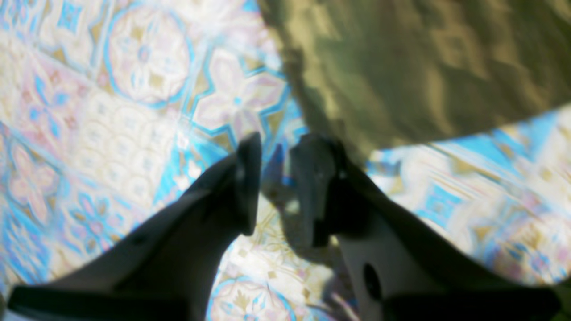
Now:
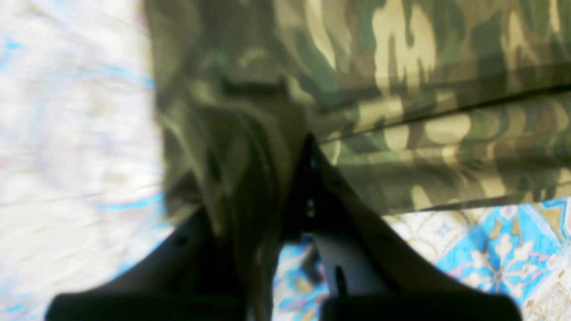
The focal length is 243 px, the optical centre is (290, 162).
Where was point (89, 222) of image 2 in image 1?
[138, 120]
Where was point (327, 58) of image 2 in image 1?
out of view
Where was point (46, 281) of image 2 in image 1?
[115, 178]
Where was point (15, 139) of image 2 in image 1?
[91, 70]
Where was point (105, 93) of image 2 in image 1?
[137, 21]
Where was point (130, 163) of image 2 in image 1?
[158, 66]
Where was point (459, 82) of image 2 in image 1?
out of view
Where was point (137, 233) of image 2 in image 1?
[169, 122]
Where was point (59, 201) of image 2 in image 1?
[119, 109]
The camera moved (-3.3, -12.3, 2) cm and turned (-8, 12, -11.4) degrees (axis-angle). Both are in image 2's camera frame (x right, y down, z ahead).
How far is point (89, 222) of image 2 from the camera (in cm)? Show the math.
In image 1: (138, 120)
Lens distortion: small
Without the rotation = (138, 120) rotated by (8, -12, 11.4) degrees = (64, 30)
Parallax in y = 30 - 222 = -192 px
Pixels from centre = 30 - 162 = -132 px
Depth = (focal length × move down - pixels from centre × move ahead) / parallax = (243 × (-12.3) - (-132) × 2) / (-192) = (-2988.9 - (-264)) / (-192) = -2724.9 / (-192) = 14.2 cm
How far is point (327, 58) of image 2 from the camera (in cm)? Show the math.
In image 1: out of view, so can't triangulate
Depth by eye ≈ 11.3 cm
